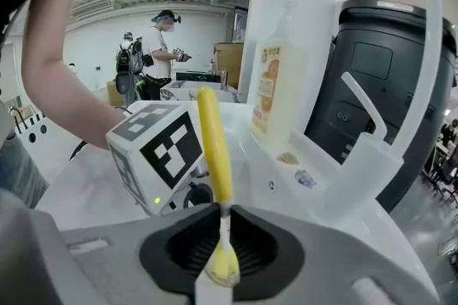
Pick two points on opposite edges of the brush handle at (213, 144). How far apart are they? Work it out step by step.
True size ≈ 1.8 cm
Edges: (204, 147), (226, 142)
Size in the image = sqrt((226 - 204)^2 + (147 - 142)^2) = 23 px
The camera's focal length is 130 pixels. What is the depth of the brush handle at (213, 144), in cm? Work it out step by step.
Depth = focal length * true size / size in the image = 130 * 1.8 / 23 = 10.2 cm
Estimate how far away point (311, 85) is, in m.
0.450
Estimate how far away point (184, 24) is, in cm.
253.3
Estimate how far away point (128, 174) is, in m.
0.090
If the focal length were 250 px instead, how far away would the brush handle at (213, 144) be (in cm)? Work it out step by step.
Depth = focal length * true size / size in the image = 250 * 1.8 / 23 = 19.6 cm
